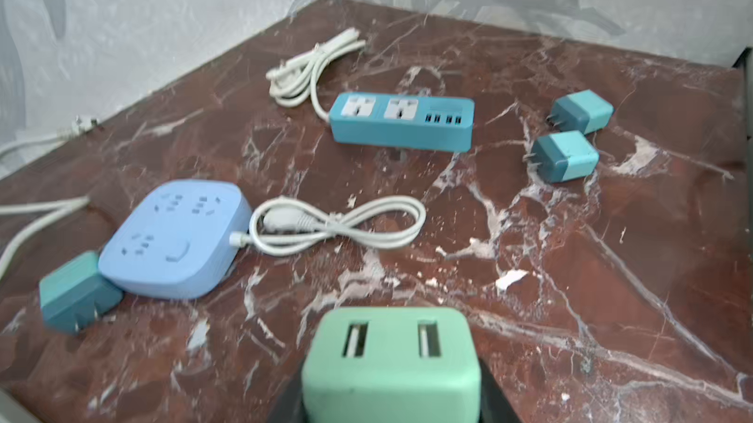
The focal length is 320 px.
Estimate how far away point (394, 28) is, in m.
0.550
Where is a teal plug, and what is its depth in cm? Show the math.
Position in the image: (78, 295)
Edge pixels: (57, 268), (93, 321)
Size in pixels = sqrt((93 - 57)^2 + (321 - 268)^2) = 64 px
Real size ≈ 5.2 cm
Distance = focal length * real size / size in pixels = 320 * 5.2 / 64 = 26.0 cm
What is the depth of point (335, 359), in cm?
7.0
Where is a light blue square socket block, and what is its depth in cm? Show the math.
Position in the image: (566, 157)
Edge pixels: (559, 133), (570, 179)
Size in pixels = sqrt((570 - 559)^2 + (179 - 133)^2) = 47 px
Real size ≈ 4.3 cm
Distance = focal length * real size / size in pixels = 320 * 4.3 / 47 = 29.3 cm
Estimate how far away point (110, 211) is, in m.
0.329
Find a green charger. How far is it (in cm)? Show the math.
Position in the image: (390, 369)
Edge pixels: (302, 392), (480, 392)
Size in pixels = 480 - 302 = 178 px
Real size ≈ 3.7 cm
Distance = focal length * real size / size in pixels = 320 * 3.7 / 178 = 6.7 cm
